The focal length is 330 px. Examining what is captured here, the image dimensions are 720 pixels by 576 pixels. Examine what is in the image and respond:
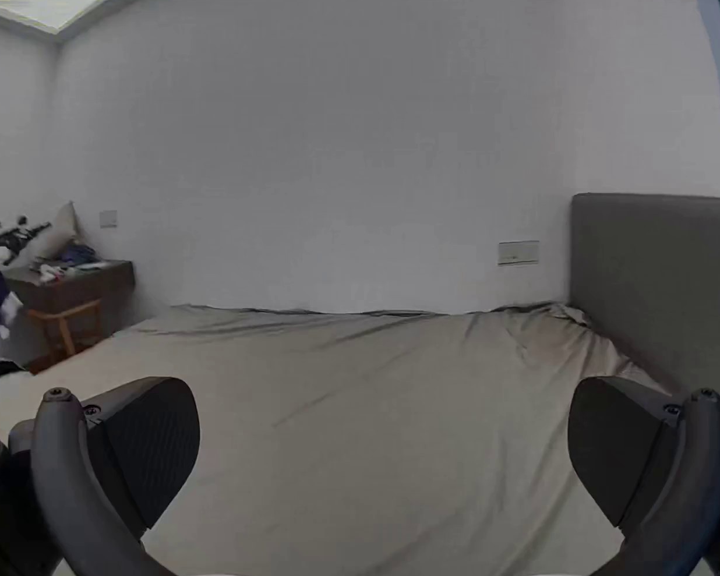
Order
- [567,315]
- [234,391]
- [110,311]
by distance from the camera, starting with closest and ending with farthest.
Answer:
[234,391] < [567,315] < [110,311]

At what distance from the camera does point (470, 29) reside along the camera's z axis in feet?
3.48

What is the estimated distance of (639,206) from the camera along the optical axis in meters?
0.71

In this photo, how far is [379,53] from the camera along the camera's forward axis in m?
1.16

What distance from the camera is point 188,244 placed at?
5.087 feet

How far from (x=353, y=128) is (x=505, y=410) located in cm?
117.4

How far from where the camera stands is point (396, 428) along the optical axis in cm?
74.1

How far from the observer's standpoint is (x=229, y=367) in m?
1.05

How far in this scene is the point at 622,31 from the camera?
608 millimetres

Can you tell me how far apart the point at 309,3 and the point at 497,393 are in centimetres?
171.9

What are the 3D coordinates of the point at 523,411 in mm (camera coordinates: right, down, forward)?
(389, 317, 721)

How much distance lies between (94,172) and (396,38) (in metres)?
1.91

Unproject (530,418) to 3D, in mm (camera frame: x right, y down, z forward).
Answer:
(390, 325, 689)

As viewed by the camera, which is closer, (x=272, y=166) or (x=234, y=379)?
(x=234, y=379)

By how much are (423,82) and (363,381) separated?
1162mm

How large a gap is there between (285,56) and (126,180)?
113.5cm

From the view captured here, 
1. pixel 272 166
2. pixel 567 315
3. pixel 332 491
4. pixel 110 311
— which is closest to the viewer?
pixel 332 491

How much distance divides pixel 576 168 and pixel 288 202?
128.9cm

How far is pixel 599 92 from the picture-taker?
865mm

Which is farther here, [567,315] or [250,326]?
[250,326]

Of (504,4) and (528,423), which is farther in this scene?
(504,4)

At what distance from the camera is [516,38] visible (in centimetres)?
103.4

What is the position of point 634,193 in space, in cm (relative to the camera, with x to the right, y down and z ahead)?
(89.6, -26.9, 80.2)
